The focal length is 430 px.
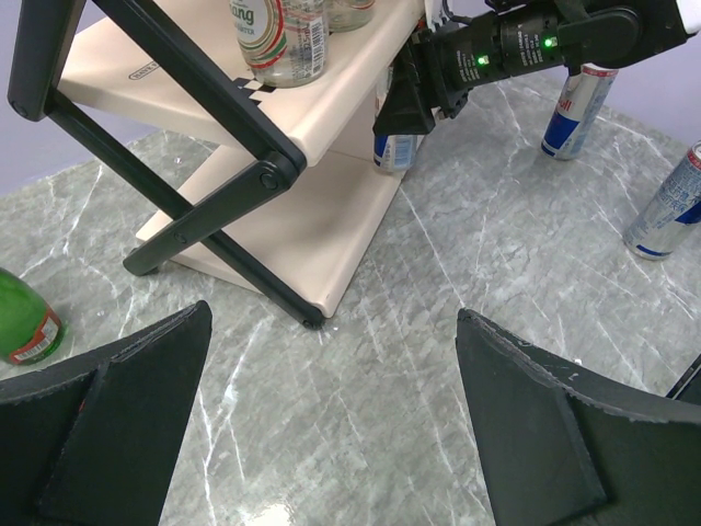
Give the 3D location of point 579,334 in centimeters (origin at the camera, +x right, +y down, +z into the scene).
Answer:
(24.0, 7.2, 44.2)

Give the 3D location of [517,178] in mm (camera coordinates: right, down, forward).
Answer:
(231, -120, 586)

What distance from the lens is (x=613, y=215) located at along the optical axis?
0.543 meters

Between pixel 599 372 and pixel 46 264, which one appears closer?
pixel 599 372

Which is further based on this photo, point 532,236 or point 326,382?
point 532,236

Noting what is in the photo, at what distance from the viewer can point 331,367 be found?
0.423 meters

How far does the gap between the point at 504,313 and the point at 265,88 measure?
0.325 metres

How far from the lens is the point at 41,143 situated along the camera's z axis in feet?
1.877

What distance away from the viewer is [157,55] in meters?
0.241

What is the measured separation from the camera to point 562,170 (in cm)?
59.4

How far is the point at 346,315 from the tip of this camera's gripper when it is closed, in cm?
31.2

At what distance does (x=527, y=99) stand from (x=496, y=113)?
0.237ft

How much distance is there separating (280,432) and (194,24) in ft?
1.176

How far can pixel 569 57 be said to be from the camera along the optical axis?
0.345m

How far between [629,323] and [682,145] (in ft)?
1.170

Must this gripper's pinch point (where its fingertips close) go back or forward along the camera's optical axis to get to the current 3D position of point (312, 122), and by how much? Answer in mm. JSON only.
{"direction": "forward", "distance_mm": 136}

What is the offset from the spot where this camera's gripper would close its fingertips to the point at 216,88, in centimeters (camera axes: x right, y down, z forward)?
(-7.1, -12.1, 9.9)

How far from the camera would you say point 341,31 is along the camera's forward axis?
355mm

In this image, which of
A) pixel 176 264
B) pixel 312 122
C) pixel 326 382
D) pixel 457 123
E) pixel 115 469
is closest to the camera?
pixel 115 469

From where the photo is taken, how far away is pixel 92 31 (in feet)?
1.177

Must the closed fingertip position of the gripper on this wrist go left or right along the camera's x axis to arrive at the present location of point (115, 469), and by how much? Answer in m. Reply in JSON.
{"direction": "left", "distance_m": 0.044}

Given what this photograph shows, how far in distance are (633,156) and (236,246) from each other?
0.576 meters

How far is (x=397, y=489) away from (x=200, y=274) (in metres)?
0.307

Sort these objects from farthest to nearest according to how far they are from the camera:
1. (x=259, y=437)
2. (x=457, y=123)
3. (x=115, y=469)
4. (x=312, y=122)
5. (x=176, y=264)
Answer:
(x=457, y=123) → (x=176, y=264) → (x=259, y=437) → (x=312, y=122) → (x=115, y=469)

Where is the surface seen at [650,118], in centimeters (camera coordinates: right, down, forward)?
(47.4, -23.1, 66.7)

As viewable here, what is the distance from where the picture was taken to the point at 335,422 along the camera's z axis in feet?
1.285

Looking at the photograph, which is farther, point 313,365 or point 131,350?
point 313,365
